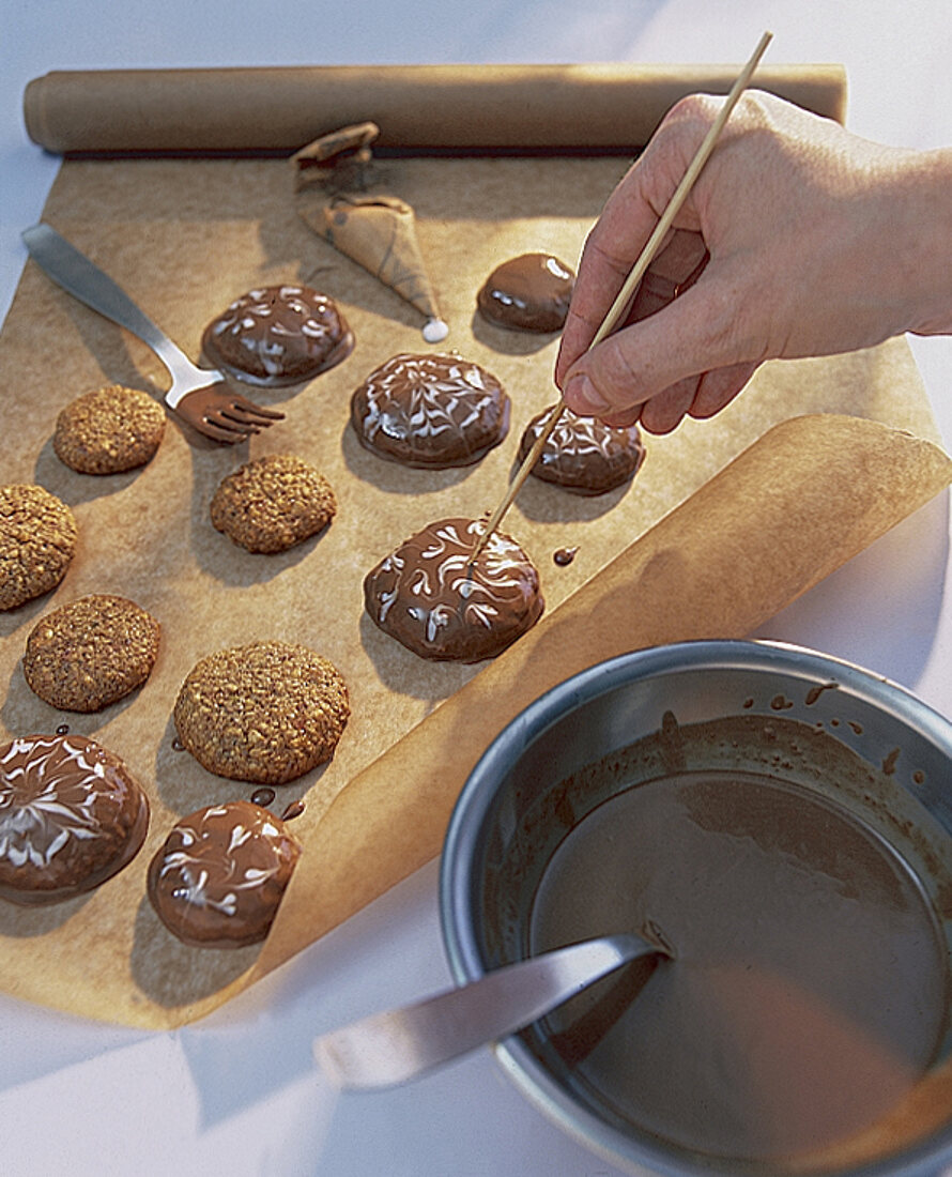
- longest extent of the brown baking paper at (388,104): 382 millimeters
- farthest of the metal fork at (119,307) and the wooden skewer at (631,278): the metal fork
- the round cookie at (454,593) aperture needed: 65 millimeters
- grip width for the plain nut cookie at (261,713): 60 millimeters
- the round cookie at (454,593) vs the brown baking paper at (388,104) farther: the brown baking paper
